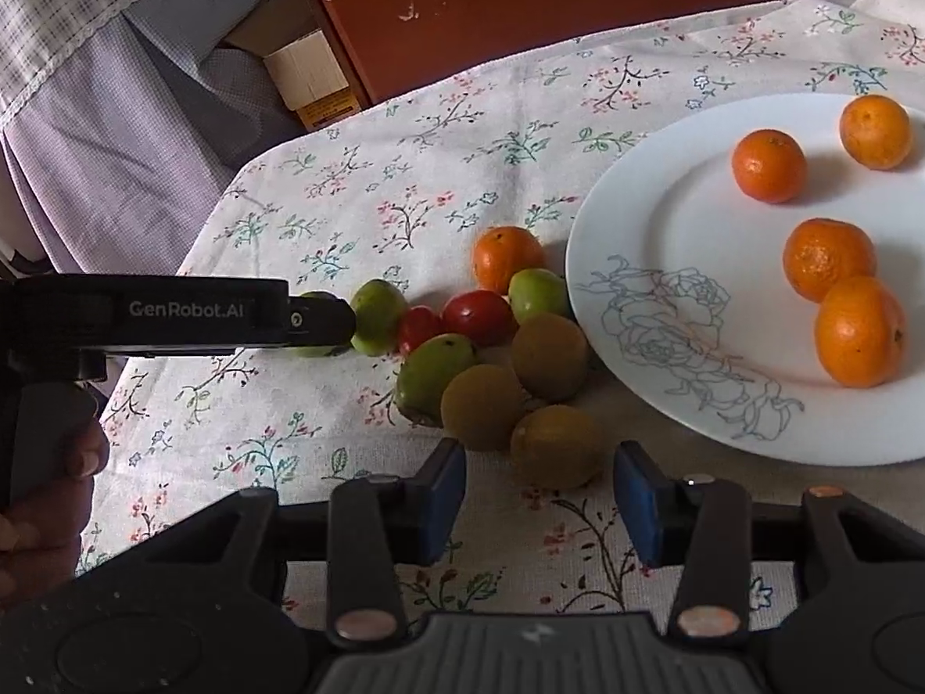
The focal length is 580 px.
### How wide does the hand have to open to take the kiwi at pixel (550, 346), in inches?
1.1 inches

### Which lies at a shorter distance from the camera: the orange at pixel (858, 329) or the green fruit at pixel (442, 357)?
The orange

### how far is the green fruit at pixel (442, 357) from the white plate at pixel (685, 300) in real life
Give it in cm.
9.1 centimetres

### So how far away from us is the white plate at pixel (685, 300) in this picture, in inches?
8.3 inches

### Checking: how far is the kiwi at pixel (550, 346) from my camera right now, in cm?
19.4 centimetres

